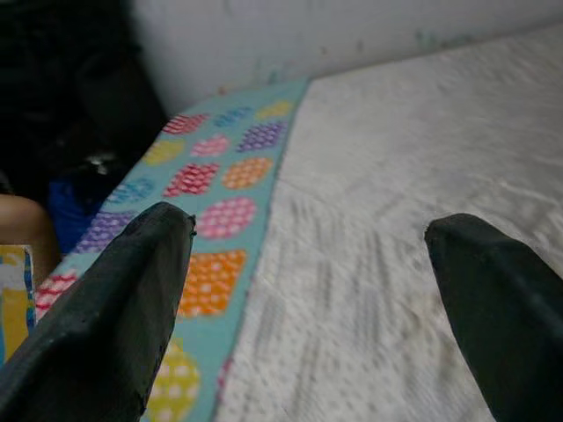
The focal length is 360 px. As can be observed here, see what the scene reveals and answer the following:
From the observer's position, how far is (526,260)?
70mm

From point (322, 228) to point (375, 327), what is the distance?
21.9 centimetres

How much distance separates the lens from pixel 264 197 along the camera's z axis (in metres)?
0.764

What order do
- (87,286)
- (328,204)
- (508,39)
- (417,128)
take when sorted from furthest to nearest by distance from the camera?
(508,39) → (417,128) → (328,204) → (87,286)

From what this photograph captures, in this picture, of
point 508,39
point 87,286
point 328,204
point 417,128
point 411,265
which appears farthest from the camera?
point 508,39

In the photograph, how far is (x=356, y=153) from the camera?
79.5 cm

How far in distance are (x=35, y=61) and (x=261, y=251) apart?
0.865 meters

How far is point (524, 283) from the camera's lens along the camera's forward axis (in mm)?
66

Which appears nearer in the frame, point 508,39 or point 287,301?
point 287,301

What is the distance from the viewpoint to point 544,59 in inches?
35.00

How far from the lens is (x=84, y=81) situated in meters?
1.054

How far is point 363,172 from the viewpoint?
730mm

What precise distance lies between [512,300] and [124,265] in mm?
73

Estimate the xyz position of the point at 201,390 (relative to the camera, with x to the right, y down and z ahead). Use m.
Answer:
(-0.099, 0.229, 0.457)

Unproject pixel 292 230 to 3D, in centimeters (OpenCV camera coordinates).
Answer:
(2.2, 3.9, 65.3)

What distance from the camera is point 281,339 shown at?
48.4 centimetres

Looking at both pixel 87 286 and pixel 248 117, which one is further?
pixel 248 117

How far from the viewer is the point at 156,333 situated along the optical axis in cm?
7.7

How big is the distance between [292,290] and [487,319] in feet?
1.575

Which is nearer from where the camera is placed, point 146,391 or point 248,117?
point 146,391

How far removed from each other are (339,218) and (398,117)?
0.376 meters

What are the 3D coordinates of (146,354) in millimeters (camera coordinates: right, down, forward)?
(-27, 29, 73)

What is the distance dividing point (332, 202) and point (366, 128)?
0.283 metres
